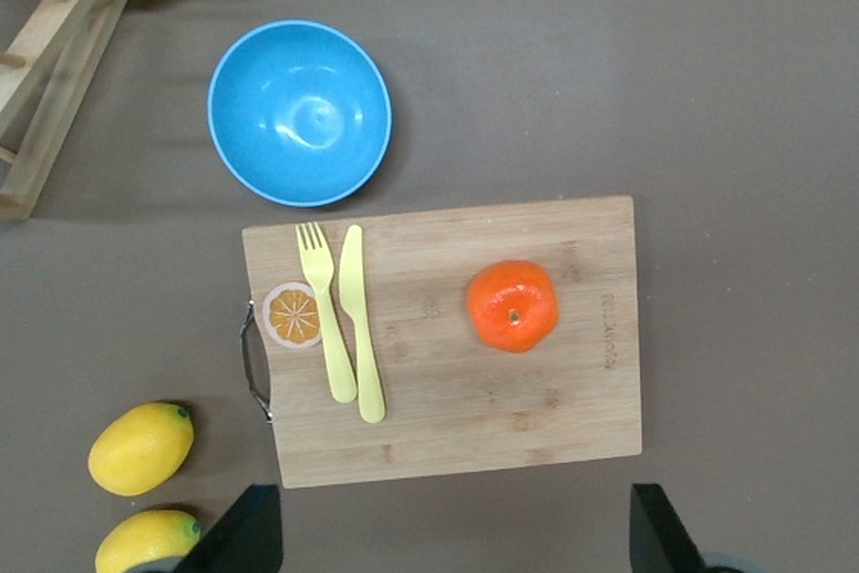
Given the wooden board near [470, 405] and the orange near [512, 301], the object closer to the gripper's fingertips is the orange.
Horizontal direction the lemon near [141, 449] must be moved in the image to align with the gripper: right.
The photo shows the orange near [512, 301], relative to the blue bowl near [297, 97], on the right.
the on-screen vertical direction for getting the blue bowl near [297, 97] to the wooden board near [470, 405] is down
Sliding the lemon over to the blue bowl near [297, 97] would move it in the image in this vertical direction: up.
